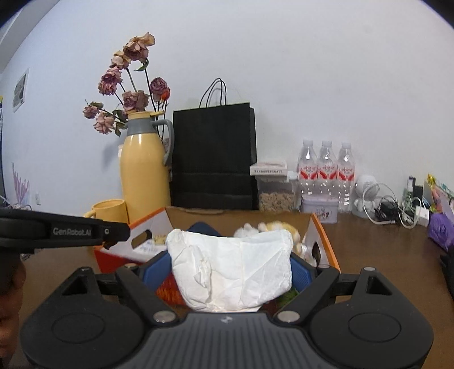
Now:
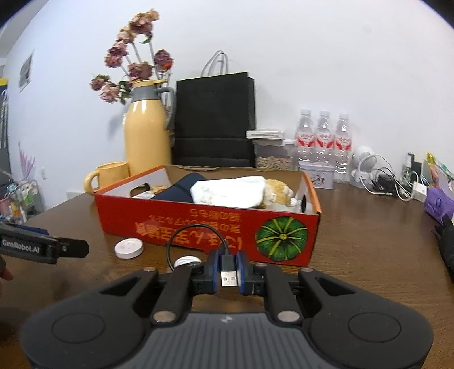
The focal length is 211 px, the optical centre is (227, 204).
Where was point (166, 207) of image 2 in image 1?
hidden
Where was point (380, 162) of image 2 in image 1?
[383, 190]
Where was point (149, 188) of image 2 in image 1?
[151, 236]
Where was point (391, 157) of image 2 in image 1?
[393, 183]
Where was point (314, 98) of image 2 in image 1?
[316, 127]
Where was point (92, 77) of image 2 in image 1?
[86, 105]
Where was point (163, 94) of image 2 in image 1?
[160, 126]
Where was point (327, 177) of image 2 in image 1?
[332, 211]
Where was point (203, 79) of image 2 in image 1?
[201, 110]
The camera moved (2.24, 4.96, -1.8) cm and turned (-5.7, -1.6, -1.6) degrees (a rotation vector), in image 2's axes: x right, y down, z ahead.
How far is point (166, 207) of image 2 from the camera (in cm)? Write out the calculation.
Same point in image 1: hidden, so can't triangulate
Depth ~ 25.0 cm
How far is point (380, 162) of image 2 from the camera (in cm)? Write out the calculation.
Same point in image 1: (383, 190)
Lens distortion: too large to triangulate
Depth ~ 55.4 cm
